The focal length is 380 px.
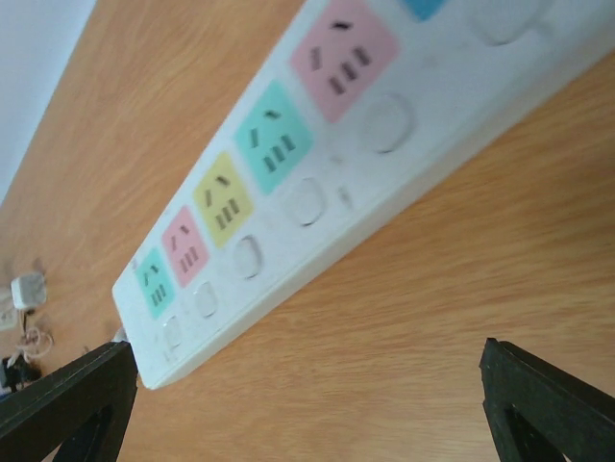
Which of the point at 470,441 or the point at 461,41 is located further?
the point at 470,441

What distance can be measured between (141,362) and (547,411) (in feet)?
0.772

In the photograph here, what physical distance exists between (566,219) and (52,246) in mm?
512

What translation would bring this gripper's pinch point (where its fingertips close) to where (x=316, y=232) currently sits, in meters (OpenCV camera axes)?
(0.004, -0.032, 0.045)

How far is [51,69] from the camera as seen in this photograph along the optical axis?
0.411 metres

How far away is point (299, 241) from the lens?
146 mm

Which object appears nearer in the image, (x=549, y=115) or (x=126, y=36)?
(x=549, y=115)

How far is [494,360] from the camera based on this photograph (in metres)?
0.088

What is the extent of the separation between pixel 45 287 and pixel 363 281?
484 mm

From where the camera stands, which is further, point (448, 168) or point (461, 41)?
point (448, 168)

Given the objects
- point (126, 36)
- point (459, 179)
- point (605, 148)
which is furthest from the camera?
point (126, 36)

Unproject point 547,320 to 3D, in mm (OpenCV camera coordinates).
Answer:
(78, 30, 120)

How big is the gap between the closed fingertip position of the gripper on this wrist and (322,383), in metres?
0.099

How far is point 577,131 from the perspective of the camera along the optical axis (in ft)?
0.364

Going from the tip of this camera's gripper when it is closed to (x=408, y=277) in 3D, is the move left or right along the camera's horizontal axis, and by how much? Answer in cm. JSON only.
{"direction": "right", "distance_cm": 4.1}

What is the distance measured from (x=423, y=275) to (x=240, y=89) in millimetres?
139

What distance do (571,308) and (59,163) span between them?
472 millimetres

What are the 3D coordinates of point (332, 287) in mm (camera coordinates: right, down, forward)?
(13, 27, 175)

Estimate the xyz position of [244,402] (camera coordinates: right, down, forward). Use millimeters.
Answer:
(-36, 105, 226)

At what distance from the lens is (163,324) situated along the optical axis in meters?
0.221

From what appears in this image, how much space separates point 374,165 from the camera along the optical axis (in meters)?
0.122

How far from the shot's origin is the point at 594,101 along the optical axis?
4.25 inches

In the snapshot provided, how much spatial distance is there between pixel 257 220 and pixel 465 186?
83 millimetres

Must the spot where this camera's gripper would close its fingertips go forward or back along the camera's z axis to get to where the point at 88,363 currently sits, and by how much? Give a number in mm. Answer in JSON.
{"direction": "back", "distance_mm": 17}

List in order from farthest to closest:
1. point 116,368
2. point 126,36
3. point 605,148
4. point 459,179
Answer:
point 126,36
point 459,179
point 605,148
point 116,368

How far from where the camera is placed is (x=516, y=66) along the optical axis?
0.307ft

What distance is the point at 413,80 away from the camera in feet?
0.365
